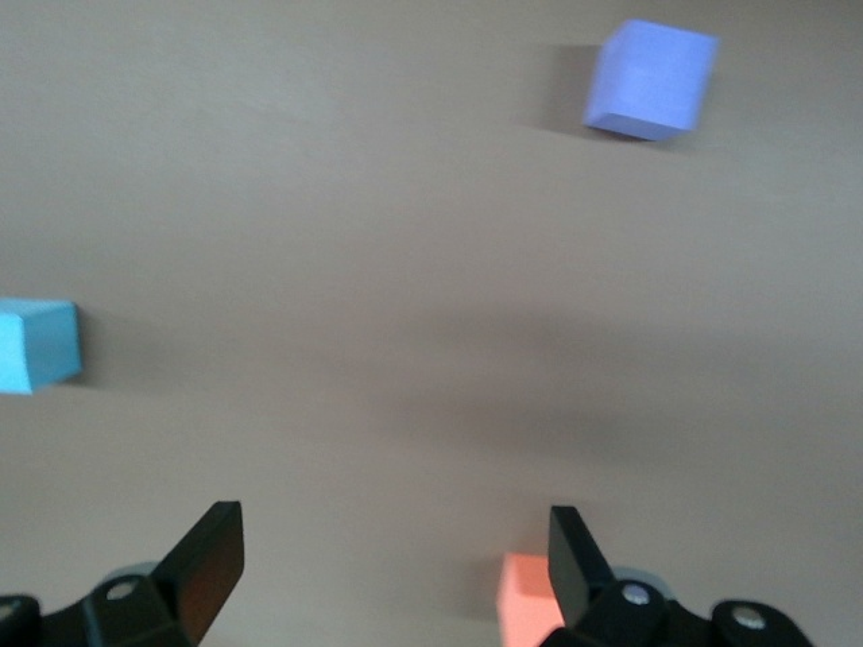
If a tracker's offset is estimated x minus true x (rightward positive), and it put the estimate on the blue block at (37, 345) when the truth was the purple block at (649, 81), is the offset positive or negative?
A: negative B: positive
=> A: negative
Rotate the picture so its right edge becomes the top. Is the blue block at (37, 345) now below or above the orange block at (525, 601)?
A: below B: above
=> A: below
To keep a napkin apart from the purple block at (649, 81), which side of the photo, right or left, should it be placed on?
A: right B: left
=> B: left
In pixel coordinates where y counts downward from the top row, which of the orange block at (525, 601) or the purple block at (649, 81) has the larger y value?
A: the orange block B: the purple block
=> A: the orange block
